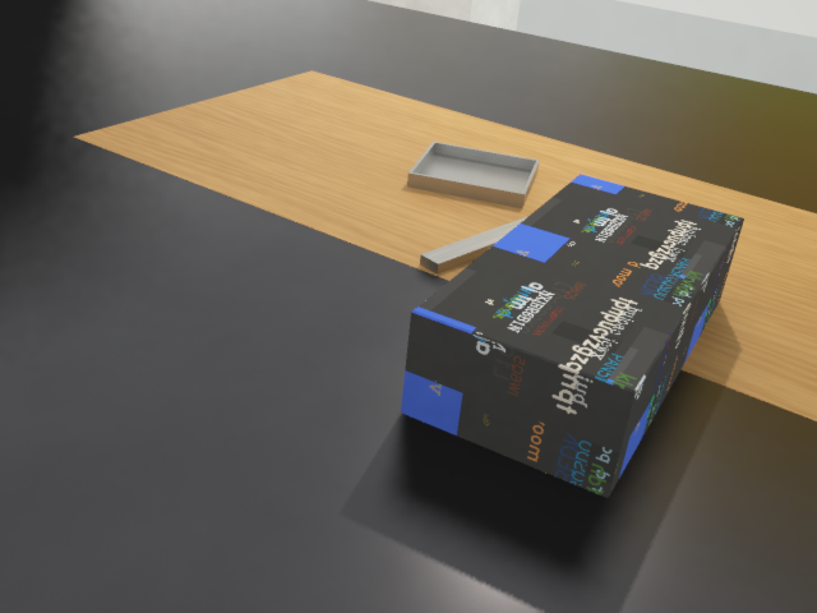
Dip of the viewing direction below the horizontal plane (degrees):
30
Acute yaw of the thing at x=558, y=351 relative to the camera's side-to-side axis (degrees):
60
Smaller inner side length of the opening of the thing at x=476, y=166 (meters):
0.072
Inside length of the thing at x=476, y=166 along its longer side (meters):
0.082
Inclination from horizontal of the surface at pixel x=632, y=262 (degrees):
0
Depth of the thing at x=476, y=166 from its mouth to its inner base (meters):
0.009
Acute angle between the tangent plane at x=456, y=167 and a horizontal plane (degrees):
0
